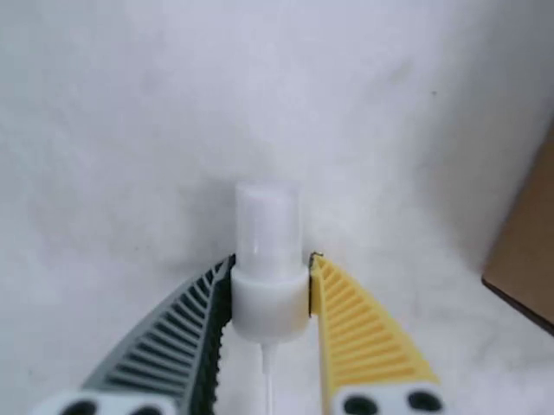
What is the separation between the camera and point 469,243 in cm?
13.3

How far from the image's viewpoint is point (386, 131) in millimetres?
122

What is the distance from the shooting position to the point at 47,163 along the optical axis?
120 millimetres

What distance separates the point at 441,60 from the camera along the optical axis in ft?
0.39

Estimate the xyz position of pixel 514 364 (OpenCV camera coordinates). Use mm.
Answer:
(91, 60, 146)

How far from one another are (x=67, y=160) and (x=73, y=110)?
1.5cm

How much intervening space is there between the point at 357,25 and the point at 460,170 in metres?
0.06

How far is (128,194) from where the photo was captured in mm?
124

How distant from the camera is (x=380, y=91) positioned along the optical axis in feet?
0.39

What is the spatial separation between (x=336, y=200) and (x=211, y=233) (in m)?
0.04

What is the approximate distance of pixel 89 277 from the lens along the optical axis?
0.432ft

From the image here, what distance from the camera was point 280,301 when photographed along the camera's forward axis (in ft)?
0.36

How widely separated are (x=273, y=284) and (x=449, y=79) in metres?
0.08

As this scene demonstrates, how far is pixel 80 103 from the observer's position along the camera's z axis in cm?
11.6

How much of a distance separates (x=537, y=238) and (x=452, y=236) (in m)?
0.02

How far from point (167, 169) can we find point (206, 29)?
0.139 feet

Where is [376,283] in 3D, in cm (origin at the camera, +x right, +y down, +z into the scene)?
(3.7, 2.7, 13.6)

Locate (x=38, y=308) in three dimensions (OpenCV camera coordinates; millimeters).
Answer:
(-78, 35, 133)
